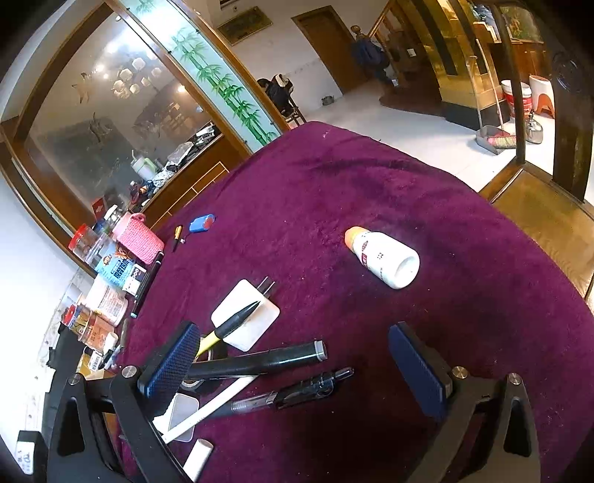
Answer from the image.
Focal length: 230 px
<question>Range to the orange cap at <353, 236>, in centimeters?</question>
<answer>17.0 cm</answer>
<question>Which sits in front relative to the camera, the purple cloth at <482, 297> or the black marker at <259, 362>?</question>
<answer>the purple cloth</answer>
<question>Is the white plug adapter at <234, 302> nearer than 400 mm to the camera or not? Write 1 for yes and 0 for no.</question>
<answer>1</answer>
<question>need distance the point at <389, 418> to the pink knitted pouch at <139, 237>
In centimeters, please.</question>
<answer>59.7 cm</answer>
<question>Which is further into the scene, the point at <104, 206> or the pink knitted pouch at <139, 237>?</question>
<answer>the point at <104, 206></answer>
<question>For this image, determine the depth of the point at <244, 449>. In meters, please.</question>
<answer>0.118 m</answer>
